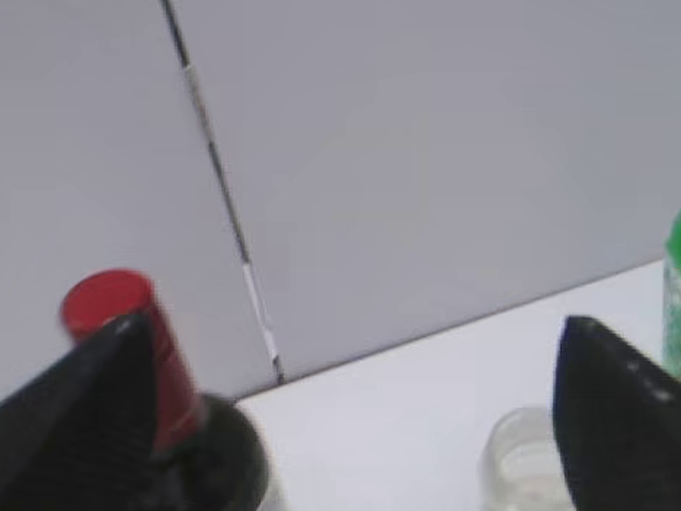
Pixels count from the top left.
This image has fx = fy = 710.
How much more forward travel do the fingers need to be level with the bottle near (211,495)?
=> 8.8 centimeters
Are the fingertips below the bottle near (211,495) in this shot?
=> No
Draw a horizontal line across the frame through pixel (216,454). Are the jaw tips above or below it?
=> Above
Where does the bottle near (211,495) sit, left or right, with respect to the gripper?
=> Left
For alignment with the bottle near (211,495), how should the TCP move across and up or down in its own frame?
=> Left by 4.5 centimeters, then down by 11.7 centimeters
